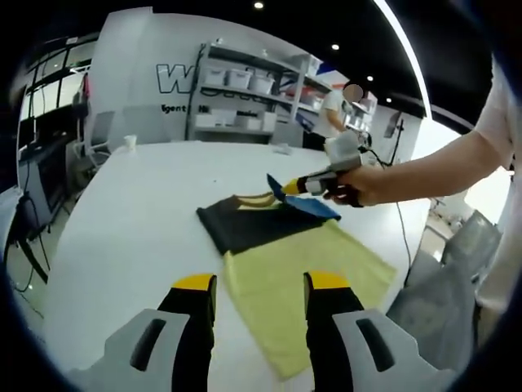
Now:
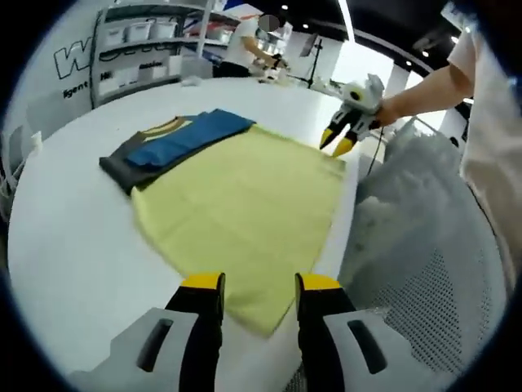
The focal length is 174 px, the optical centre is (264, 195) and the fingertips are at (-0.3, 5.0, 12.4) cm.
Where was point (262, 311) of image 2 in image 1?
[288, 363]
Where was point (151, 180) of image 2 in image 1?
[242, 248]
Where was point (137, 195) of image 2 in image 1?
[229, 258]
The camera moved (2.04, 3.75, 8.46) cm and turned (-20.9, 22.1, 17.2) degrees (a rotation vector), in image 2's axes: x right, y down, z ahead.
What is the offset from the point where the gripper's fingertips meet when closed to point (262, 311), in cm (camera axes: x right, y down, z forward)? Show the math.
Match in image 1: (288, 363)
Lens distortion: too large to triangulate
Estimated depth ~ 13.4 cm
Right of the camera ~ -0.2 cm
Down from the camera ~ 10.7 cm
Offset = (right, down, depth) - fingertips = (-0.2, 10.7, 13.4) - (-0.3, 5.0, 12.4) = (0.1, 5.7, 1.0) cm
Between the fingers? no
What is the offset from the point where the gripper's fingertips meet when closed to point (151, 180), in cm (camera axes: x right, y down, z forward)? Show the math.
Match in image 1: (242, 248)
Lens distortion: too large to triangulate
Estimated depth ~ 21.8 cm
Right of the camera ~ -16.8 cm
Down from the camera ~ -2.3 cm
Offset = (right, down, depth) - fingertips = (-16.8, -2.3, 21.8) - (-0.3, 5.0, 12.4) = (-16.5, -7.3, 9.4) cm
Between the fingers? no
